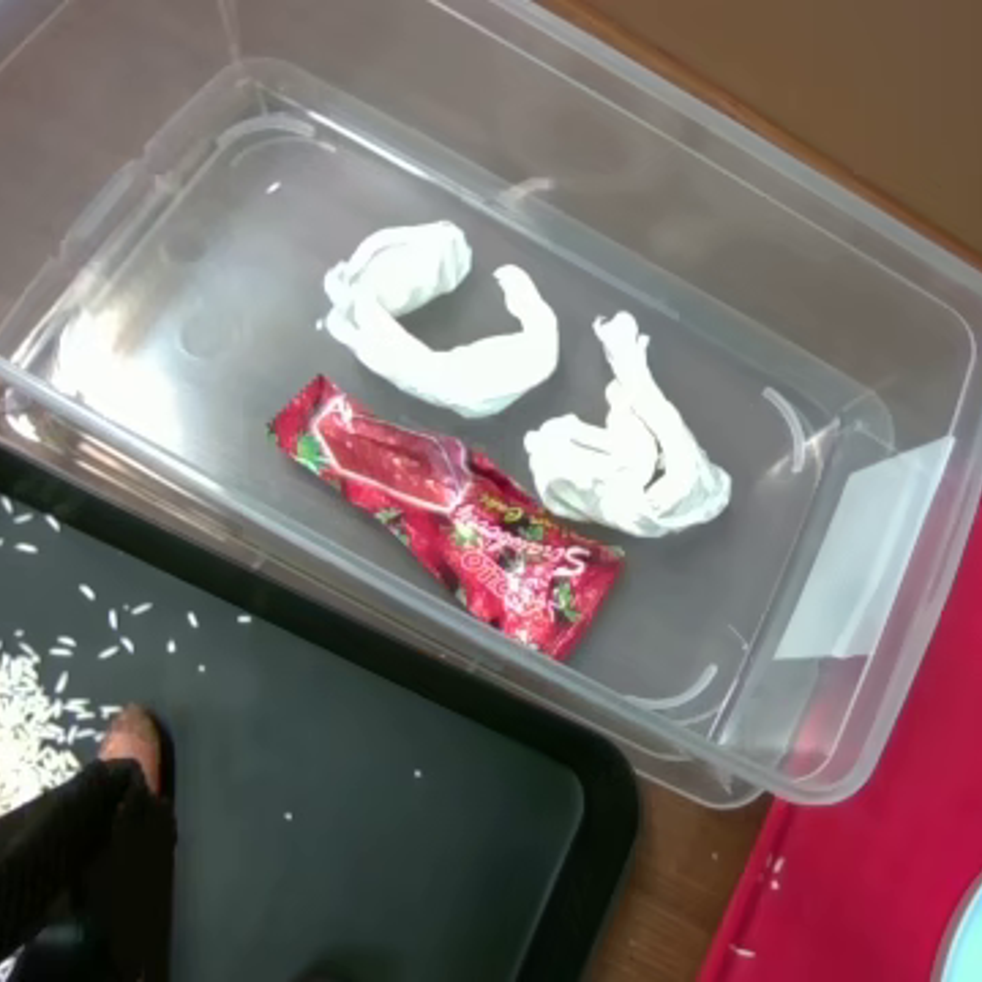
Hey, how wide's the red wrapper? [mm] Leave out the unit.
43
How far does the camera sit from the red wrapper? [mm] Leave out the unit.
322
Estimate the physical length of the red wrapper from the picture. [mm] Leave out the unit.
135
